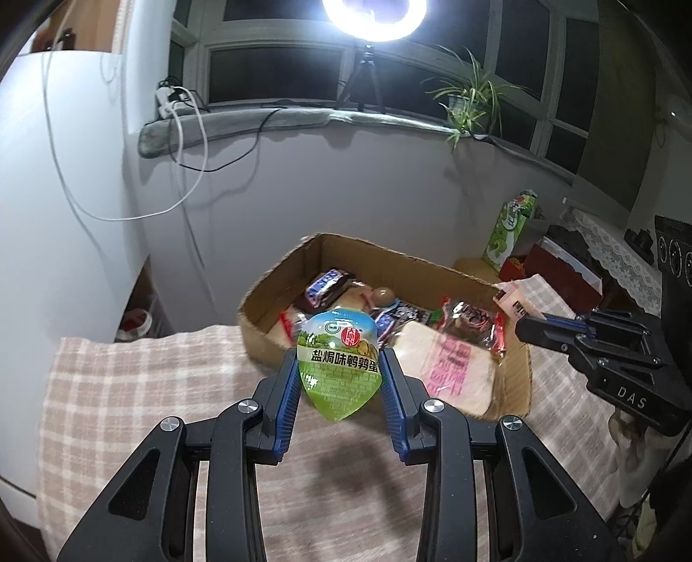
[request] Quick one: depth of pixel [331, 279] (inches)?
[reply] 12.2 inches or so.
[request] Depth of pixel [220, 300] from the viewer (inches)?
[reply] I'd estimate 28.4 inches.
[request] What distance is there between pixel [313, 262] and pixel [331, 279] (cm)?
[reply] About 3.7 centimetres apart.
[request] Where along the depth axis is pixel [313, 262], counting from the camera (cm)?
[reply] I'd say 32.9 centimetres.
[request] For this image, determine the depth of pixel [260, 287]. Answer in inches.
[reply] The depth is 9.4 inches.
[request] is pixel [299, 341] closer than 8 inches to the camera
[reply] yes
